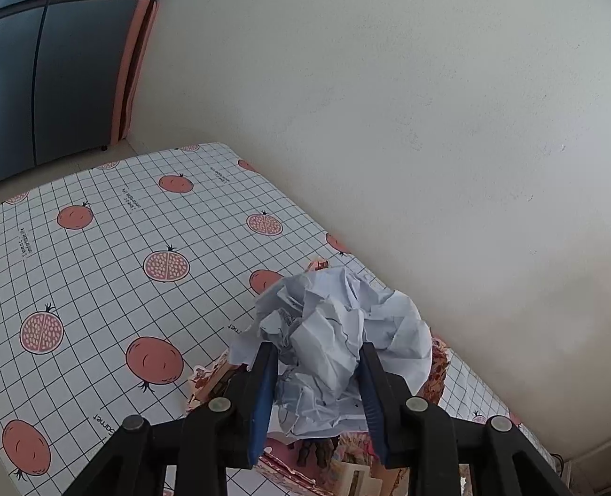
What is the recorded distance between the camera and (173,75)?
0.870 metres

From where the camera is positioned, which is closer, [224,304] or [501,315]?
[224,304]

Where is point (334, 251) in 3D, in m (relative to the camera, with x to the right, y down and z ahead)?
(0.059, 0.007, 0.583)

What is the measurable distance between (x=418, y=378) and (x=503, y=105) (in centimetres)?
51.3

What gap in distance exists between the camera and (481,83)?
1.280ft

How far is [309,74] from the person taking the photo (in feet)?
1.927

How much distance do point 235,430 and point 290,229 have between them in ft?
1.683

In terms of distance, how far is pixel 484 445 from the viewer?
0.052m

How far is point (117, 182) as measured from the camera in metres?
0.471

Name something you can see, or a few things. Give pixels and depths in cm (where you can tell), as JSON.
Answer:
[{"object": "desk", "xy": [95, 255], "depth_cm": 34.8}, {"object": "dark cabinet", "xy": [24, 86]}]

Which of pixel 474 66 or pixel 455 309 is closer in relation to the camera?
pixel 474 66

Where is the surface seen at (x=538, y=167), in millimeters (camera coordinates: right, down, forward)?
(411, -157, 376)

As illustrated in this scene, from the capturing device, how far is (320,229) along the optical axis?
615 mm

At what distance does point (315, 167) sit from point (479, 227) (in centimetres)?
38.4

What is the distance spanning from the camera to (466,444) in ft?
0.178

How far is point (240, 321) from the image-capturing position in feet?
1.255

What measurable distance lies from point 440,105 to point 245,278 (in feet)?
1.539

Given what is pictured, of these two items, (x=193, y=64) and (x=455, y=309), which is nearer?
(x=455, y=309)
